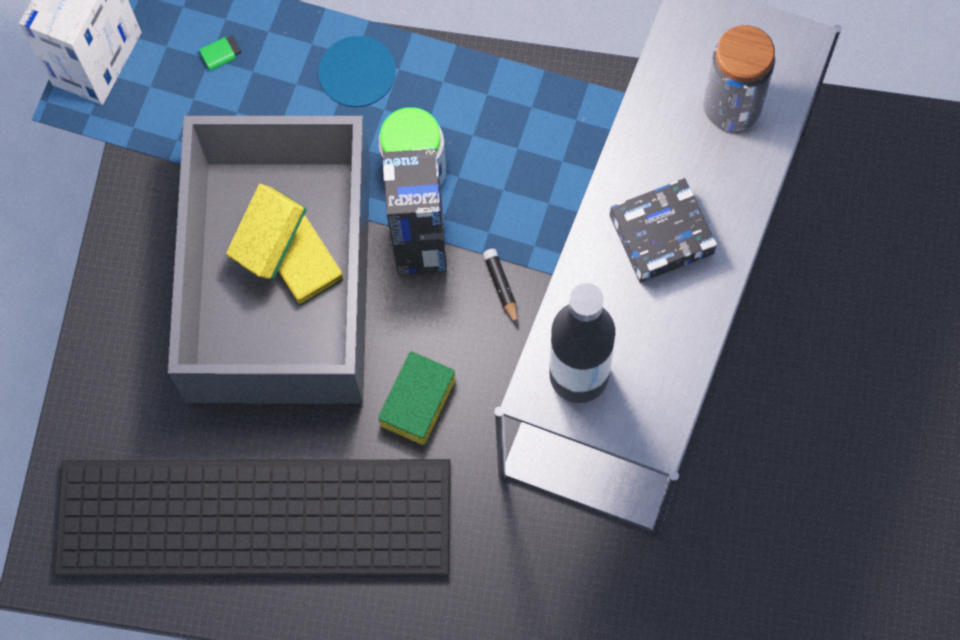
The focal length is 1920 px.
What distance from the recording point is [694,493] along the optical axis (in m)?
2.125

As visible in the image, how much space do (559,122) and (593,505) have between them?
465 mm

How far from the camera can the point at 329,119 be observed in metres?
2.140

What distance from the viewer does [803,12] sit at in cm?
296.6

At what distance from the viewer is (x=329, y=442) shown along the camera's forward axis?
215.2cm

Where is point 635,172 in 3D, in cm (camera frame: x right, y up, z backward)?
(15.8, 15.0, -195.2)

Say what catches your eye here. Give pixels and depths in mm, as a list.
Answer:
- box (415, 210): 2029 mm
- bottle (581, 346): 1727 mm

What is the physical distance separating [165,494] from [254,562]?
12.7cm

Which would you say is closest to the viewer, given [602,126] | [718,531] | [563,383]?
[563,383]

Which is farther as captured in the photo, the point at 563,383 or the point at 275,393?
the point at 275,393

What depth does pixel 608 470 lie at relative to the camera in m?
2.123

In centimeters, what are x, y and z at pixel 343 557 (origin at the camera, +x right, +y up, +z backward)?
(-14.9, -26.0, -209.4)

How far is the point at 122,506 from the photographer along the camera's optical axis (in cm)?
211.7

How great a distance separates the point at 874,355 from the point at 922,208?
0.190 metres

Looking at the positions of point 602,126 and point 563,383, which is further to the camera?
point 602,126

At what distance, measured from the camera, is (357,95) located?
7.466ft

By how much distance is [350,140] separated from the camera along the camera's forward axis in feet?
7.158

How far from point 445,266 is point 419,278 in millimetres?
36
